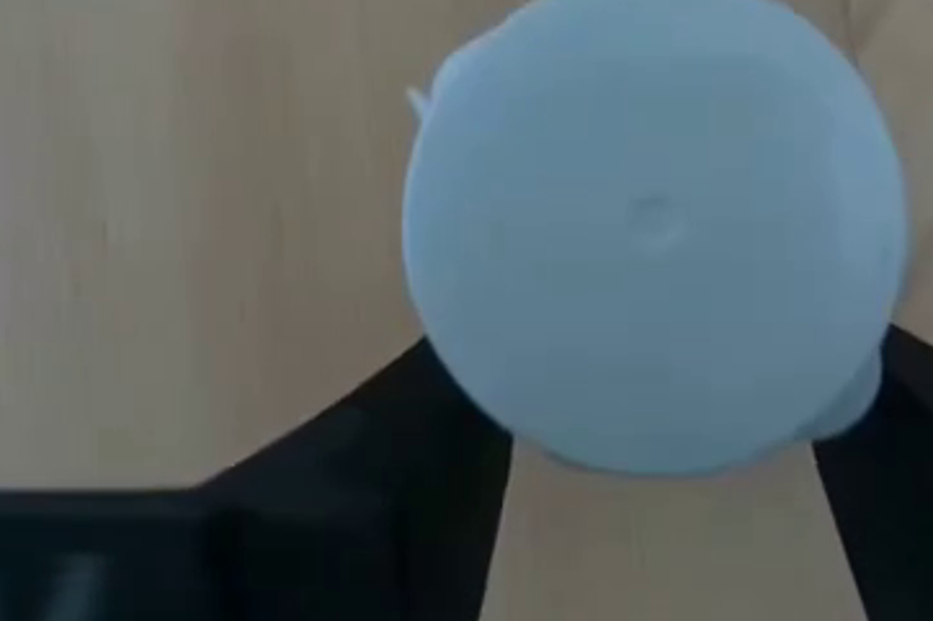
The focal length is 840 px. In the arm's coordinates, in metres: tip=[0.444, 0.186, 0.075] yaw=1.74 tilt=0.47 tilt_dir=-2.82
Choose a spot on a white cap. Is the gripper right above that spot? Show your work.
White cap: pixel (658, 217)
Going straight down, the gripper lands at: (670, 341)
Offset right in the image ~ -0.001 m
Offset up in the image ~ 0.012 m
Image right, in the arm's axes = (cos(yaw), sin(yaw)) = (cos(1.74), sin(1.74)) = (-0.168, 0.986)
Image up, in the arm's axes = (-sin(yaw), cos(yaw)) = (-0.986, -0.168)
Move = offset right * image right + offset up * image up = -0.001 * (-0.168, 0.986) + 0.012 * (-0.986, -0.168) = (-0.012, -0.003) m
Goal = tip + move = (0.444, 0.186) + (-0.012, -0.003) = (0.432, 0.183) m
Length of the move = sqrt((-0.012)**2 + (-0.003)**2) = 0.012 m
Lined up (within 0.02 m)? 0.012 < 0.02, so yes
